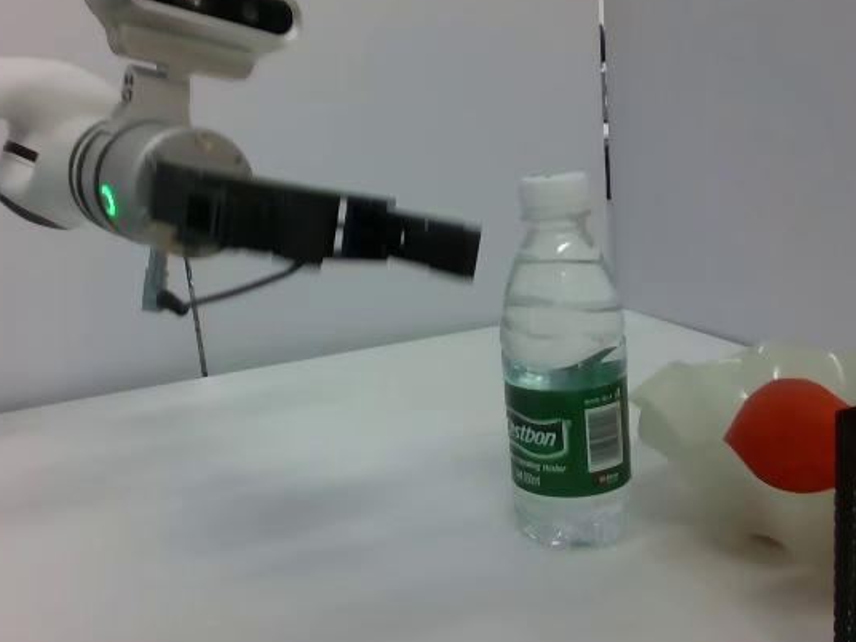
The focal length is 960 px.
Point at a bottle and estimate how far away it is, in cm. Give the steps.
Pixel: (562, 321)
Opposite edges: (557, 177), (571, 545)
Size in the image = sqrt((571 - 557)^2 + (545 - 177)^2) = 368 px
Actual size: about 17.8 cm
Distance from the camera = focal length * actual size / size in the image = 960 * 17.8 / 368 = 46.4 cm
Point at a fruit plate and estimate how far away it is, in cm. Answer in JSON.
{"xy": [690, 401], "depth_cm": 54.2}
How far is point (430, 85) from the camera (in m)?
0.886
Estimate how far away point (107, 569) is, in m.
0.500
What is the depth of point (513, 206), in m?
0.936
